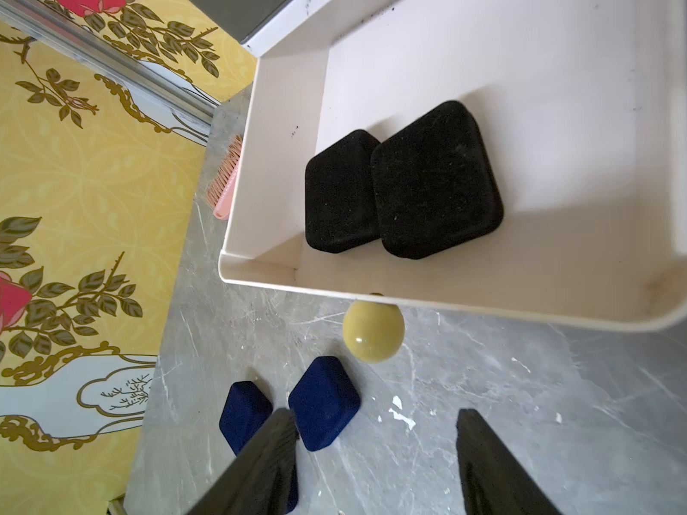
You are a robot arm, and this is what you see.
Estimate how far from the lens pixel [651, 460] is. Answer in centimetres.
12.6 centimetres.
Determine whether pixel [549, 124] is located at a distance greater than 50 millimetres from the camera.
Yes.
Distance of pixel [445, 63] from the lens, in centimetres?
15.7 centimetres.
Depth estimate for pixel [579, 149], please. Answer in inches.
4.2 inches.
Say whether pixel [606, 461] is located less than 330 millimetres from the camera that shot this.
Yes.
